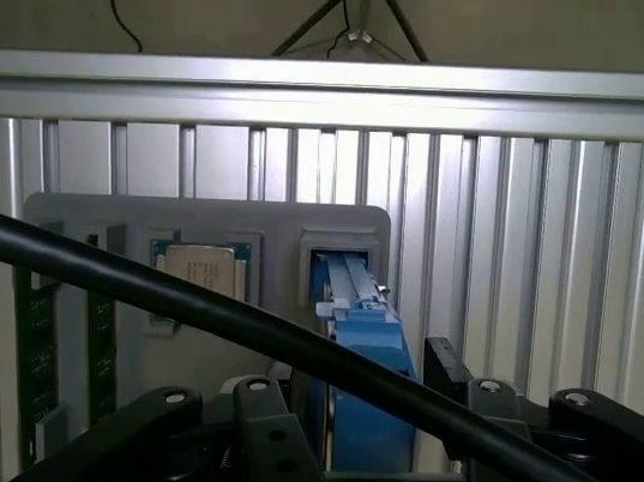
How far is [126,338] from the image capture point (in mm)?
275

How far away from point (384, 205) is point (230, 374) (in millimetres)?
132

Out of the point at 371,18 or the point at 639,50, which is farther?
the point at 639,50

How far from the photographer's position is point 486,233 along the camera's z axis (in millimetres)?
270

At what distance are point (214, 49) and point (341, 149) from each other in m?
0.934

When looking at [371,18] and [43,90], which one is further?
[371,18]

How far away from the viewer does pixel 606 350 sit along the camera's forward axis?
0.911 ft

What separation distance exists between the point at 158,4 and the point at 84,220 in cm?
99.9

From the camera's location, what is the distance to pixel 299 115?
26.4 cm

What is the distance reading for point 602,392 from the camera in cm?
27.9

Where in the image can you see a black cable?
(125, 283)

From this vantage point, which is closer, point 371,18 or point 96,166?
point 96,166

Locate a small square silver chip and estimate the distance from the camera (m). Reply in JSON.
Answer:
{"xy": [202, 271], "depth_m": 0.253}

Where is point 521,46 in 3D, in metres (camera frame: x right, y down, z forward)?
(0.467, -0.458, 1.083)

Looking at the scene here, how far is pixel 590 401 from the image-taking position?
3.93 inches

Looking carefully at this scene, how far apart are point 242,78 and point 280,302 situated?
12.7cm

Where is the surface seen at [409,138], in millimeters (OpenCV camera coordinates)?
(50, -58, 265)

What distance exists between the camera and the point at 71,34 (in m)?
1.075

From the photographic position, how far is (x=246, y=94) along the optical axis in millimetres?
265

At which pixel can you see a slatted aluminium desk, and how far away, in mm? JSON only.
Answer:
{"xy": [543, 235], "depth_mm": 270}
